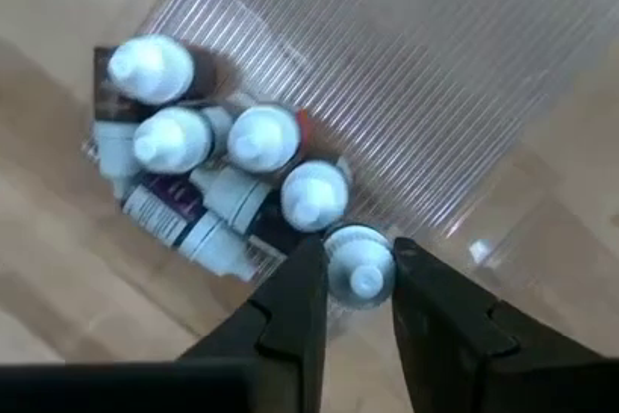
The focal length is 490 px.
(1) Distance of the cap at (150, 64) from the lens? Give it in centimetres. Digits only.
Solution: 12.9
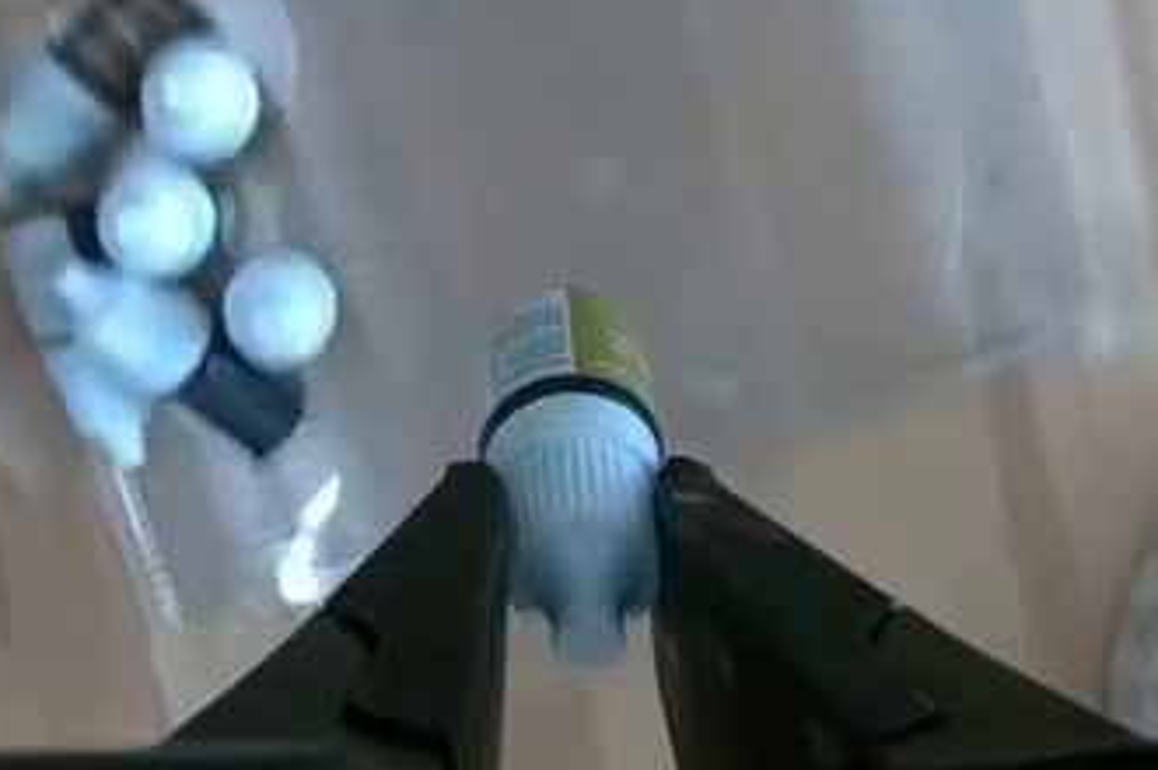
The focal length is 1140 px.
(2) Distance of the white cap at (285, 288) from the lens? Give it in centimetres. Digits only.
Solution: 19.3
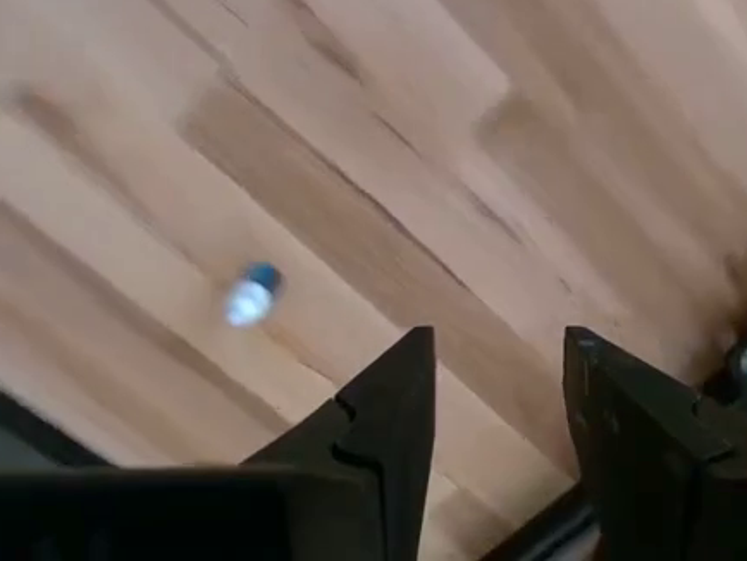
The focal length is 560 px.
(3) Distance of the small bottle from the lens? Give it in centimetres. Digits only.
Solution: 26.3
